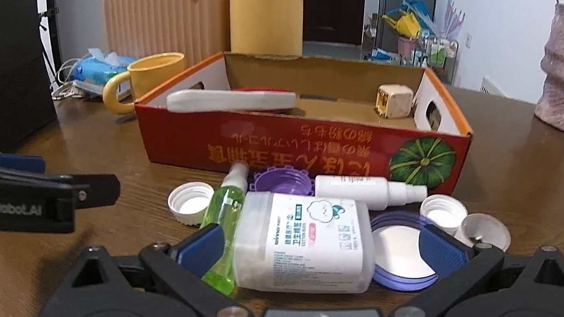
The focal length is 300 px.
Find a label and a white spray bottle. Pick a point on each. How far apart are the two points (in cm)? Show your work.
Label: pixel (301, 242), depth ≈ 16.6 cm
White spray bottle: pixel (368, 192), depth ≈ 23.9 cm
Gap across the image ≈ 5.3 cm
Depth gap = 23.9 - 16.6 = 7.3 cm
Total distance = √(gap across the image² + depth gap²) = √(5.3² + 7.3²) = 9.0 cm
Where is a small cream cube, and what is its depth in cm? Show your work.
Pixel: (394, 100)
Edges: (376, 99), (412, 104)
Span in the image = √((412 - 376)² + (104 - 99)²) = 36 px
Actual span ≈ 5.3 cm
Distance = focal length × actual span / span in the image = 300 × 5.3 / 36 = 44.2 cm
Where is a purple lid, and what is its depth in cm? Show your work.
Pixel: (280, 179)
Edges: (253, 177), (313, 182)
Span in the image = √((313 - 253)² + (182 - 177)²) = 60 px
Actual span ≈ 5.1 cm
Distance = focal length × actual span / span in the image = 300 × 5.1 / 60 = 25.5 cm
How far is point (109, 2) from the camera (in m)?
0.458
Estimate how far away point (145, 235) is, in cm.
21.0
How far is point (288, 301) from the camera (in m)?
0.176
